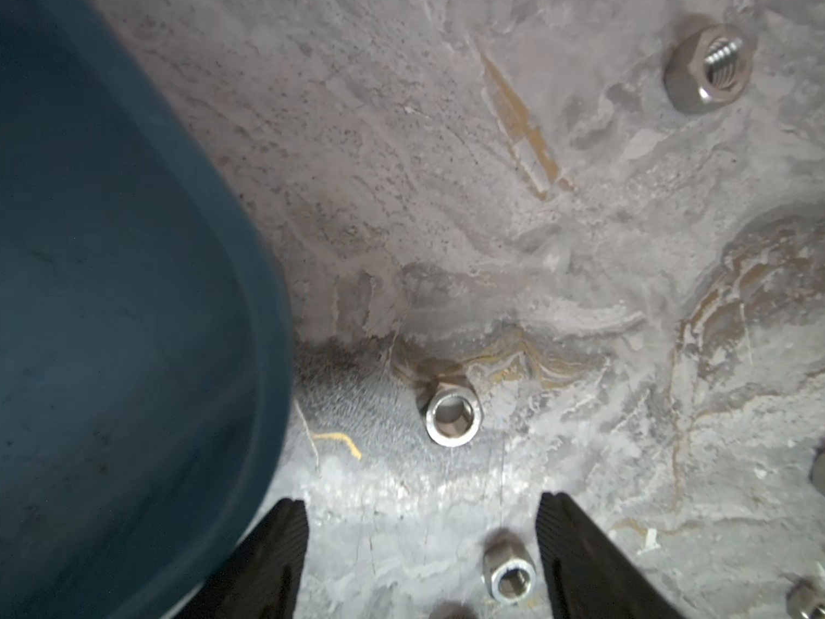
Splitting the image down the middle, would the left piece hold less or more of the hex nut at (709, 67) than the right piece?
Less.
Which side of the photo is the hex nut at (709, 67) not on, left or right?
Left.
